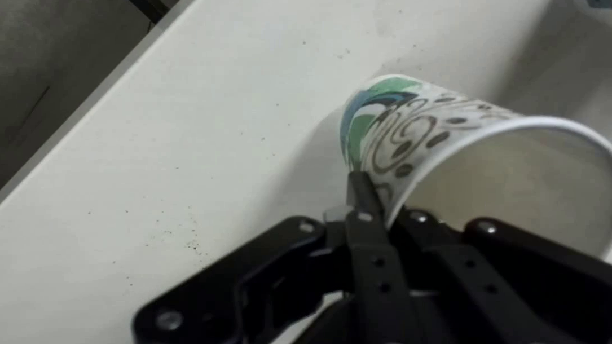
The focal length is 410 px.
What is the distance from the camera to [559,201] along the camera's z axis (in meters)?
0.167

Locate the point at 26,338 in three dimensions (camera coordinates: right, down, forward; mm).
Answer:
(-198, 118, 289)

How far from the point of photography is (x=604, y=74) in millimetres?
294

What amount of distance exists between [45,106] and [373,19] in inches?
42.45

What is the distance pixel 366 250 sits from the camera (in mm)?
105

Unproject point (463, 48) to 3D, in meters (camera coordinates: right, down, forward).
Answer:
(0.095, -0.075, 0.254)

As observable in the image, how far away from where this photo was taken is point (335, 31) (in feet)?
0.746

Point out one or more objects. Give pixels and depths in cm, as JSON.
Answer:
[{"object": "white tapered paper cup", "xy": [442, 133], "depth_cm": 13.8}]

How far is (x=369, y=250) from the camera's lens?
0.105 m

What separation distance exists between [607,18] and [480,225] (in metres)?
0.196

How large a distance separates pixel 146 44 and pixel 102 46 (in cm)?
92.2

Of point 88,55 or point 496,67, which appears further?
point 88,55

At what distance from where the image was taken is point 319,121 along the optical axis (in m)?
0.255

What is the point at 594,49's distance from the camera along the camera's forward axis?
0.281 m

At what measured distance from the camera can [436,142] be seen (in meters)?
0.135

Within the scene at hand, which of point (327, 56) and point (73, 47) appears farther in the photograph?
point (73, 47)

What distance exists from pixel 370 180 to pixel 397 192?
0.094 feet

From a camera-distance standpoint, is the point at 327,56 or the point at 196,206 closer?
the point at 327,56
